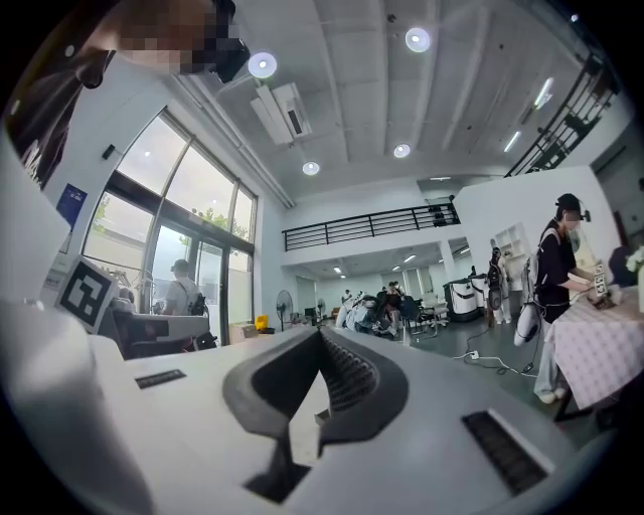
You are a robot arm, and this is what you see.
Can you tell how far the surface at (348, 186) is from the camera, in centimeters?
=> Approx. 496.7 centimeters.
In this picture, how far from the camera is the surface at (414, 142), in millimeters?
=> Approx. 3885 millimeters.
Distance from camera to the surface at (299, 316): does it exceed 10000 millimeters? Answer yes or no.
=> No.
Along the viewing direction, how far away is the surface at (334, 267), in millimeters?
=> Approx. 5627 millimeters.
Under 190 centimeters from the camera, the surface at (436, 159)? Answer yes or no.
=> No.
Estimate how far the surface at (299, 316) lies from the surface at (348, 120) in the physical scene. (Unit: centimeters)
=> Approx. 636.7 centimeters.
